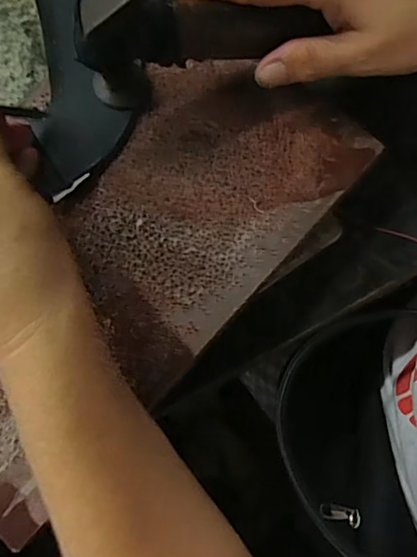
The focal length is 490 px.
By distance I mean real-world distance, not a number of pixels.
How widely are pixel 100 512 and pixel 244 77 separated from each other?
23.5cm

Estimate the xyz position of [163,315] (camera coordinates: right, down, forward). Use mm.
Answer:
(-22, 19, 265)

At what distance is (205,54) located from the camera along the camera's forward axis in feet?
0.83

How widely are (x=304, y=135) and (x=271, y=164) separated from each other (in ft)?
0.08

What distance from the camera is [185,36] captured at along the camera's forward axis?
24.3 centimetres

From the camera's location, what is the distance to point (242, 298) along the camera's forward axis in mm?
261

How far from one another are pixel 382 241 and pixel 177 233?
0.412ft

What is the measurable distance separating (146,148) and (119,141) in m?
0.01

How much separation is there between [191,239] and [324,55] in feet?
0.38

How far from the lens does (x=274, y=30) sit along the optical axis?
0.24m

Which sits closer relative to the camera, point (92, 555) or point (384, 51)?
point (92, 555)

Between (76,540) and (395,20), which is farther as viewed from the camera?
(395,20)

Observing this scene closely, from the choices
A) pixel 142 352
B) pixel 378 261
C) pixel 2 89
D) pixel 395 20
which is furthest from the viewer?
pixel 2 89

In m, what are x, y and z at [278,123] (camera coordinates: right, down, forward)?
(0.041, -0.089, 0.278)

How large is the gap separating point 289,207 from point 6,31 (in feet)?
0.75

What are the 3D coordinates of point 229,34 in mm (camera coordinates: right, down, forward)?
(11, -122, 245)

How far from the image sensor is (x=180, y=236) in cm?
27.3

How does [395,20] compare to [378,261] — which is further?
[378,261]

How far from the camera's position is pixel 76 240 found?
0.28 meters

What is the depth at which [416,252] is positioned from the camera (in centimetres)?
28.8

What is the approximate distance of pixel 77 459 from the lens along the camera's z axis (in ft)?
0.63

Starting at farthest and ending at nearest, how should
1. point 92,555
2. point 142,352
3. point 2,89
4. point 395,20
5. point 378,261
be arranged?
point 2,89, point 378,261, point 142,352, point 395,20, point 92,555

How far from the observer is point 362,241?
0.968 ft
